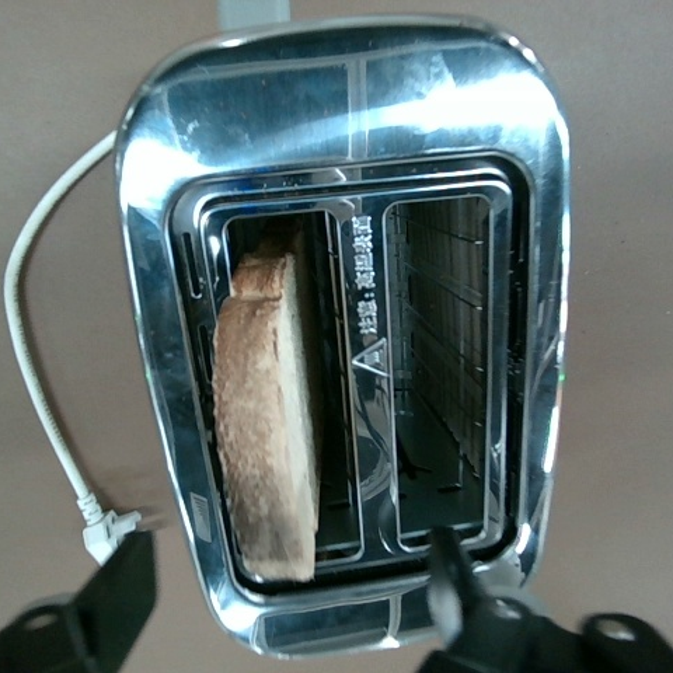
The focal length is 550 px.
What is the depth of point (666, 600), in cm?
50.0
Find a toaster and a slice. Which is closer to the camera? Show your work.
Toaster: pixel (405, 136), depth ≈ 16.6 cm
Slice: pixel (265, 396), depth ≈ 14.5 cm
Compare the depths: 14.5 < 16.6
Closer to the camera: slice
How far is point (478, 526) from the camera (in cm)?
22.6
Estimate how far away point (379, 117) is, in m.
0.163
